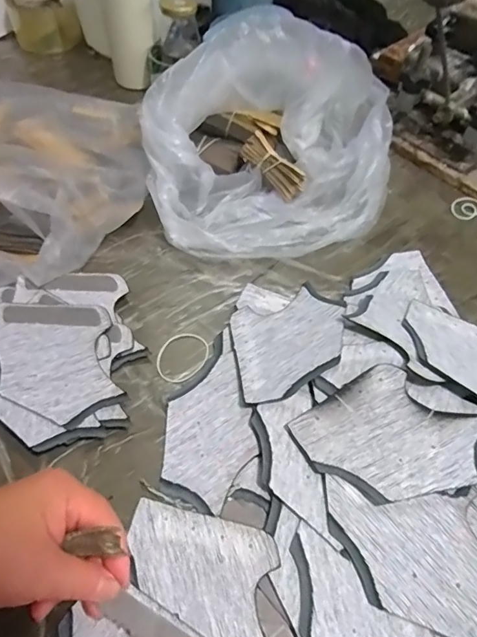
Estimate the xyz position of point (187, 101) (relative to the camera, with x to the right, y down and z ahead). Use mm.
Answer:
(-54, -232, 484)

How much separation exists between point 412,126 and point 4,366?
56.6 cm

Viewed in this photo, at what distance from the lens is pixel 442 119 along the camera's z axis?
57.2cm

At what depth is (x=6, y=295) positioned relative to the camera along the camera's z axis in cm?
44.6

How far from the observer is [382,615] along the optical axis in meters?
0.304

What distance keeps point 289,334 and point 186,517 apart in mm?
180

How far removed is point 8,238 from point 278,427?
34.5 centimetres

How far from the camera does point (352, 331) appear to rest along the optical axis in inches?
16.82

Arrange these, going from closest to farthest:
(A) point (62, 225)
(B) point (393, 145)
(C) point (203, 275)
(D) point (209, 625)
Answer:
1. (D) point (209, 625)
2. (A) point (62, 225)
3. (C) point (203, 275)
4. (B) point (393, 145)

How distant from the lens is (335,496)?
339 millimetres

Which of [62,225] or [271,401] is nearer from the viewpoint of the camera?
[271,401]

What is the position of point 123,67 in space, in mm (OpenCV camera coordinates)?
(-171, -374, 676)

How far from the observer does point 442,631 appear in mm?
297

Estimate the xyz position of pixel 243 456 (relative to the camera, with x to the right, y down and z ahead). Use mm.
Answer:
(4, 109, 365)

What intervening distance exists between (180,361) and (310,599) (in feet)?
0.690

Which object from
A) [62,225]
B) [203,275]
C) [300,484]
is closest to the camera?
[300,484]

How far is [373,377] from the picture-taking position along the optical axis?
1.250 feet

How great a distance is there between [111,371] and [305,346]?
17.5 cm

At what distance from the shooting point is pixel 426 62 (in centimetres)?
54.4

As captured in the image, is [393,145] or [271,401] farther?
[393,145]

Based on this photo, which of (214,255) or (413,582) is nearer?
(413,582)

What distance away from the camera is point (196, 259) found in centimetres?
48.8

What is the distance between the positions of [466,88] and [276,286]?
36.1cm
